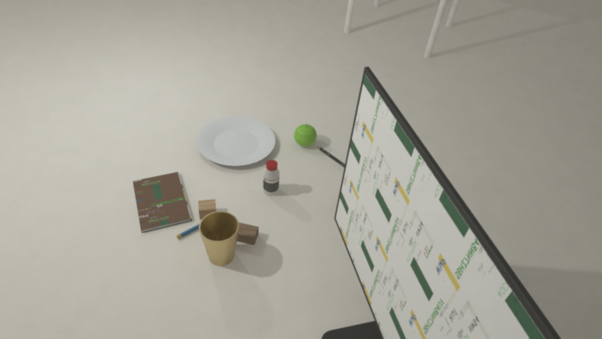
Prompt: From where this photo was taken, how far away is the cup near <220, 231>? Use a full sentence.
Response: The image puts the cup near <220, 231> at a depth of 38.8 inches.

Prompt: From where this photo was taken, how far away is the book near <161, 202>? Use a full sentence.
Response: The image puts the book near <161, 202> at a depth of 42.8 inches.

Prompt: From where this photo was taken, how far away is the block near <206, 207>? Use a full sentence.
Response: The image puts the block near <206, 207> at a depth of 41.4 inches.

